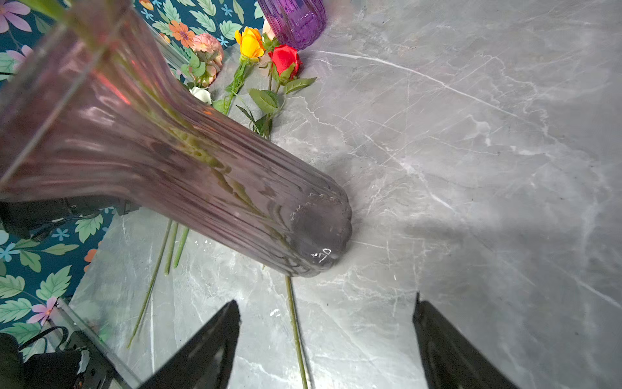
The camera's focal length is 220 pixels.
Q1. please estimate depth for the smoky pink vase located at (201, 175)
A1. about 11.7 cm

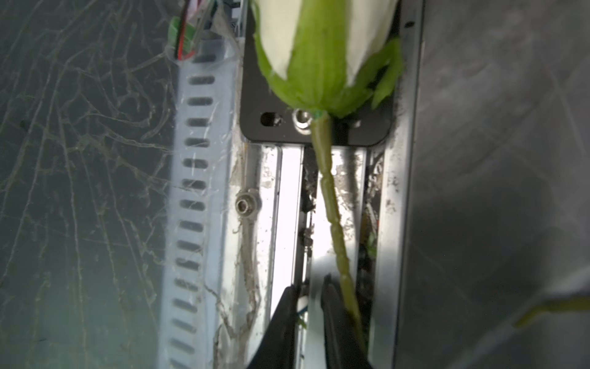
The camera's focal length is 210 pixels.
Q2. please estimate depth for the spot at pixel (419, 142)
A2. about 8.6 cm

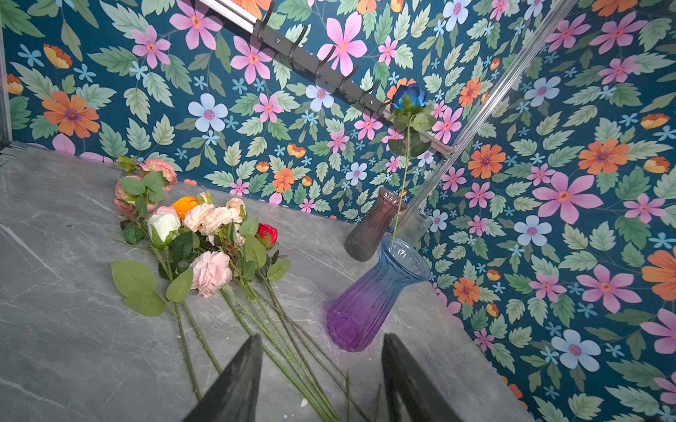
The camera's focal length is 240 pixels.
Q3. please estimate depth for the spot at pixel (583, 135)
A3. about 65.8 cm

